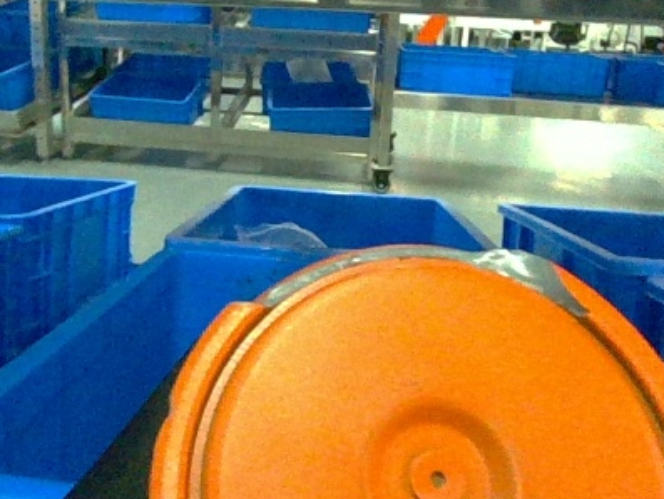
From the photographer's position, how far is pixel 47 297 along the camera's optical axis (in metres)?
0.775

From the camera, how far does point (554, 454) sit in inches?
2.84

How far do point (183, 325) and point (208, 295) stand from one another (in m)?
0.041

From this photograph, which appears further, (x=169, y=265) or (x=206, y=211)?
(x=206, y=211)

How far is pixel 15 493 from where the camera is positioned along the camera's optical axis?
0.773 feet

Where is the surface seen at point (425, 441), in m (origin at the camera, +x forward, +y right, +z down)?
(0.073, 0.010, 0.020)

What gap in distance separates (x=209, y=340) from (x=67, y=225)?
0.808m

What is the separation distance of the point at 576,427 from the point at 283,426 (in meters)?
0.030

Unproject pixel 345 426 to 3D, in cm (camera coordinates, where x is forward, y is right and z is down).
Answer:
(7.3, 0.1, 1.9)

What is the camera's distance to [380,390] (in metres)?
0.074

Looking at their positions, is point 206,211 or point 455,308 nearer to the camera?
point 455,308

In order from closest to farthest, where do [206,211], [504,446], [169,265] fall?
1. [504,446]
2. [169,265]
3. [206,211]

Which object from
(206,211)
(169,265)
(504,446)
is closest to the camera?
(504,446)

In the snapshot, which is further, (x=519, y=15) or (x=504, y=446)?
(x=519, y=15)

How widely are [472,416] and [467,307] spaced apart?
11mm

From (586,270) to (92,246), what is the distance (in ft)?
2.063

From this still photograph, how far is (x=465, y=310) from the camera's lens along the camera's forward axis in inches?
2.94

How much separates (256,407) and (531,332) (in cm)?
3.0

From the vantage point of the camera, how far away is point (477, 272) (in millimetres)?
75

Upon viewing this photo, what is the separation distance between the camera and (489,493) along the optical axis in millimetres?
71

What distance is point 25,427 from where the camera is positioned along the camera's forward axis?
1.105ft

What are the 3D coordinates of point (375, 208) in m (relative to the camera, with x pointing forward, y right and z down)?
(1.087, 0.068, -0.066)

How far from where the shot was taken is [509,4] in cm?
91.9
